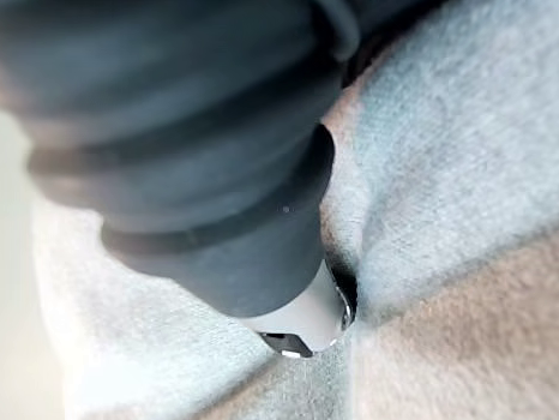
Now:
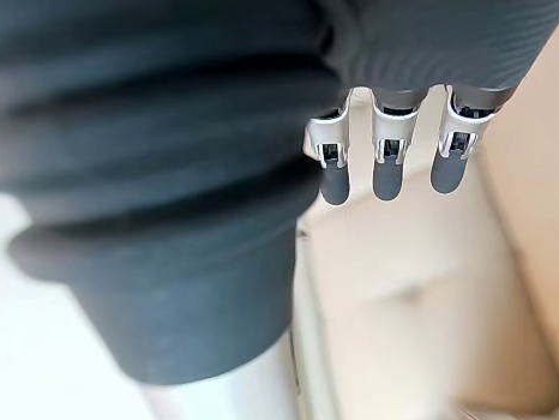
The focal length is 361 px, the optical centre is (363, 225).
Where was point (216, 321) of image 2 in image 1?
moved
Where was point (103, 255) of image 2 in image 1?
moved
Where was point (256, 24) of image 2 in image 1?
on the gripper
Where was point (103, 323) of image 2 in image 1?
on the gripper
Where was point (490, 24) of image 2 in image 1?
moved
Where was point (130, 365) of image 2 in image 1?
on the gripper
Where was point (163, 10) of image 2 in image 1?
on the gripper
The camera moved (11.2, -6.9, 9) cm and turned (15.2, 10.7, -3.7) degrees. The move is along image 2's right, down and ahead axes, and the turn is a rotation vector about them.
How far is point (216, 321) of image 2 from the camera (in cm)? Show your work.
Same point in image 1: it moved, so can't triangulate
Depth: about 6.6 cm
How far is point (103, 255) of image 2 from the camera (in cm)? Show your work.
Same point in image 1: it moved, so can't triangulate
Depth: about 5.5 cm
